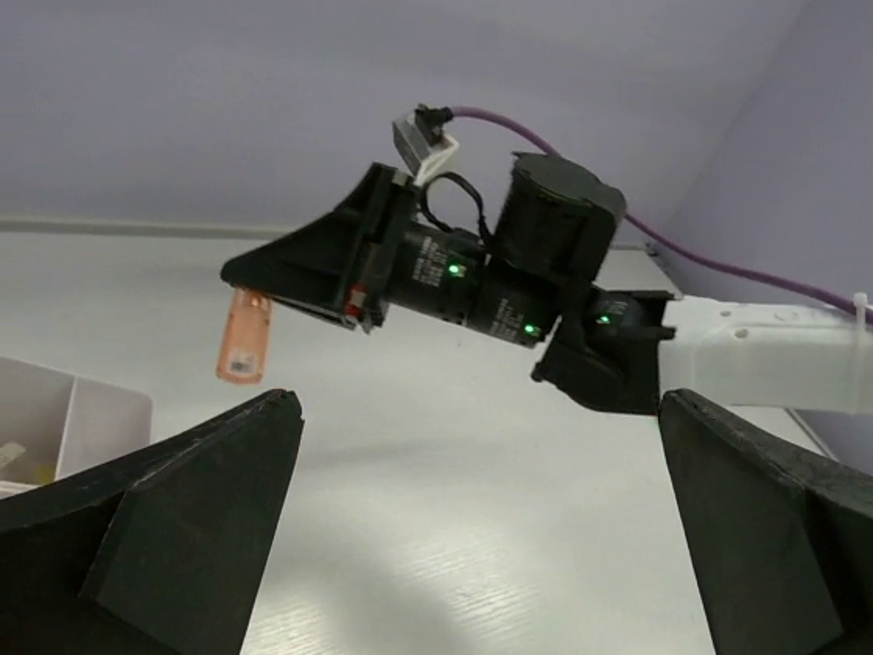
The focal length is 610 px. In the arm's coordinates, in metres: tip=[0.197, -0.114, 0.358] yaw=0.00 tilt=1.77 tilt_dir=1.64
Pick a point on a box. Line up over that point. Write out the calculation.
Box: pixel (67, 422)
Where the gripper would land: below the image
Error right in the image ≈ -0.196 m
Error up in the image ≈ 0.159 m
Image right, in the arm's axes = (cos(yaw), sin(yaw)) = (cos(0.00), sin(0.00)) = (1.000, 0.000)
Image up, in the arm's axes = (-sin(yaw), cos(yaw)) = (0.000, 1.000)
Move = error right × image right + error up × image up = -0.196 × (1.000, 0.000) + 0.159 × (0.000, 1.000) = (-0.196, 0.159) m
Goal = tip + move = (0.197, -0.114) + (-0.196, 0.159) = (0.001, 0.045) m
Distance to move = √((-0.196)² + 0.159²) = 0.252 m
Lined up to begin with (within 0.02 m)? 0.252 ≥ 0.02, so no
